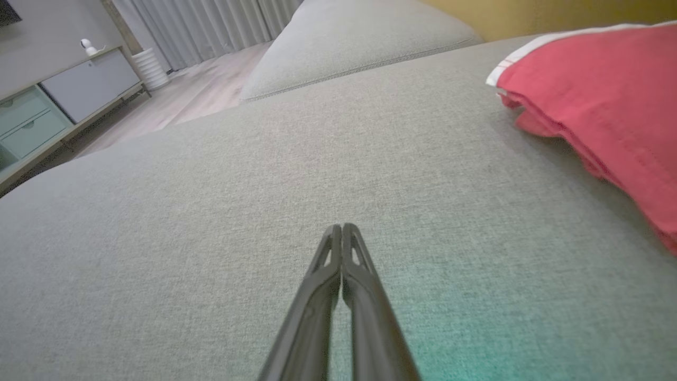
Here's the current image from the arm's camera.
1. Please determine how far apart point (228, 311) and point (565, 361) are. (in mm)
About 153 millimeters.
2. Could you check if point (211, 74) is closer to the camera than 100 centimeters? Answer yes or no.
No.
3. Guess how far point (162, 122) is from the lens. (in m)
Somewhere near 1.796 meters.
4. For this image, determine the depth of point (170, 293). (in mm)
About 157 millimeters.
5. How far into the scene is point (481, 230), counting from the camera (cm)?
Depth: 13.6 centimeters.
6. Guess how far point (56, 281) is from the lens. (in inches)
About 7.6 inches.
